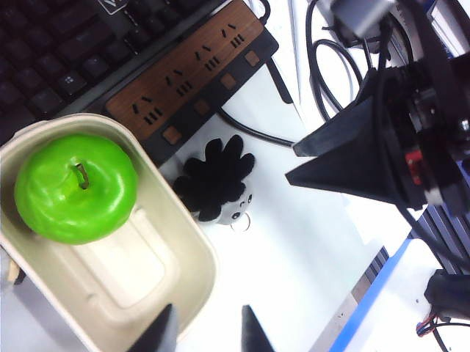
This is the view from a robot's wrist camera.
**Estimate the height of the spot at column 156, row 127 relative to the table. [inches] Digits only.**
1.3

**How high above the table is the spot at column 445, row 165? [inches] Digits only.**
8.6

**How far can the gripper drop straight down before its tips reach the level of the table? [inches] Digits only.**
8.7

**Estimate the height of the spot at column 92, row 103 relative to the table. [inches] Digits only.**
1.1

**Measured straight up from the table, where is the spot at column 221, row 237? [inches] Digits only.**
0.0

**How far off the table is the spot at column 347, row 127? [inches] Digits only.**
5.7

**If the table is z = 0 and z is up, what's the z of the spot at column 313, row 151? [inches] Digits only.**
4.6

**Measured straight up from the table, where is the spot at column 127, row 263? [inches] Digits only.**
0.0

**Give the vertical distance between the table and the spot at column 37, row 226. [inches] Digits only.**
2.2

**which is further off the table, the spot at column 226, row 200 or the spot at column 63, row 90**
spot at column 226, row 200

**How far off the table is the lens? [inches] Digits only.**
12.3

